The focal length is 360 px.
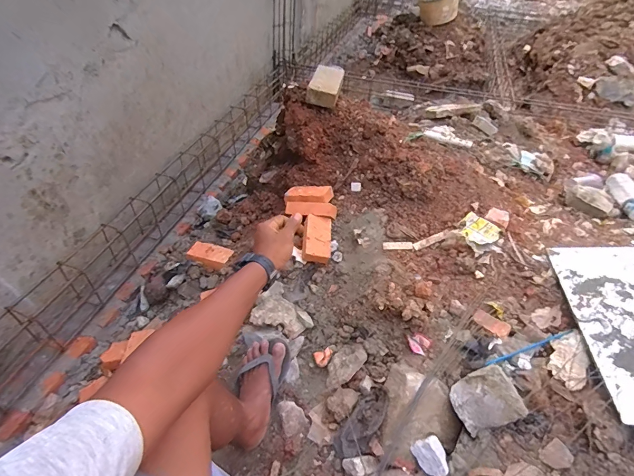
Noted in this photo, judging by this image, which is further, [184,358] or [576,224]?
[576,224]

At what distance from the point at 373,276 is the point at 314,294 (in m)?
0.189

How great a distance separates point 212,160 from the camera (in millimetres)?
2016

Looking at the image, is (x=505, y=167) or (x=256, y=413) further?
(x=505, y=167)

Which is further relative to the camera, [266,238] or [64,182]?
[64,182]

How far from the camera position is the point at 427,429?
0.829 m

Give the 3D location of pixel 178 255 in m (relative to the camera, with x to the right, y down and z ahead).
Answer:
(-0.541, 0.067, 1.400)

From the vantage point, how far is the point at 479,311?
37.25 inches

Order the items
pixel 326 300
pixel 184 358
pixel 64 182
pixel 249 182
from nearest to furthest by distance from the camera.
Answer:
pixel 184 358 < pixel 326 300 < pixel 64 182 < pixel 249 182

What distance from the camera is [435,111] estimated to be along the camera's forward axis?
1802mm

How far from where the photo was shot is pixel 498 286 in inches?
38.78

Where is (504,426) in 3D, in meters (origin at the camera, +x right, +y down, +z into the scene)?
(0.411, 0.414, 0.789)

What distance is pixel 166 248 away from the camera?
1.507m

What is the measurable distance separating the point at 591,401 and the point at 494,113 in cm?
147.1

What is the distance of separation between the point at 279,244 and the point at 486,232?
0.726 metres

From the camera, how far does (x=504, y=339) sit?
34.93 inches

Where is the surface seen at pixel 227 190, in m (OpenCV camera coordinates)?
(-0.476, -0.251, 1.912)

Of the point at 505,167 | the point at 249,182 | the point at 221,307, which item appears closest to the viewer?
the point at 221,307

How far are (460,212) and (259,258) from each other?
30.72 inches

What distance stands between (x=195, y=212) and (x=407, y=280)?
1.078 meters

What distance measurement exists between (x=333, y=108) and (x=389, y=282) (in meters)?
0.741

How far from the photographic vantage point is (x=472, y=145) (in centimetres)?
152.0

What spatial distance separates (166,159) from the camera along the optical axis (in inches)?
68.29
